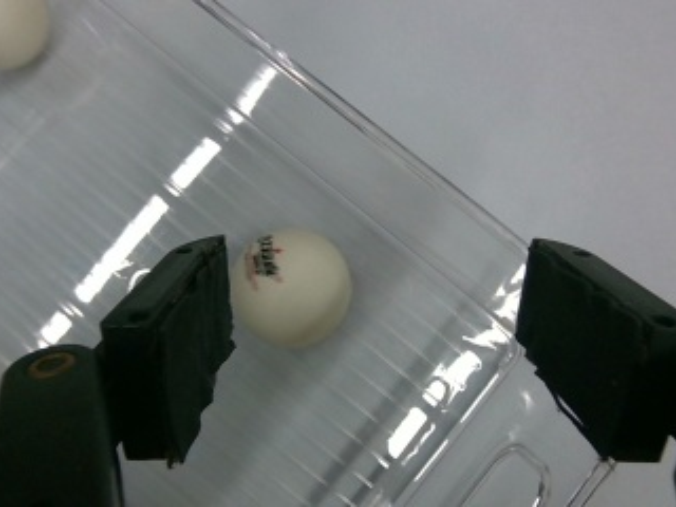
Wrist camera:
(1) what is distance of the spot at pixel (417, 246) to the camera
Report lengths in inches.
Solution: Approximately 7.2 inches.
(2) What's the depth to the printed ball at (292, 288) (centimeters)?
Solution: Approximately 14.9 centimeters.
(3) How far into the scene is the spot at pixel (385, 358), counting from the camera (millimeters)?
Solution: Approximately 180 millimeters.
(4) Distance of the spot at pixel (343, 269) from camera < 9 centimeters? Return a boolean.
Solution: False
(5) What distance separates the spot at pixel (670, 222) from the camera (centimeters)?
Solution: Approximately 18.8 centimeters.
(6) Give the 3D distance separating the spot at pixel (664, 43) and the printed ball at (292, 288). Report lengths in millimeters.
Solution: Approximately 185 millimeters.
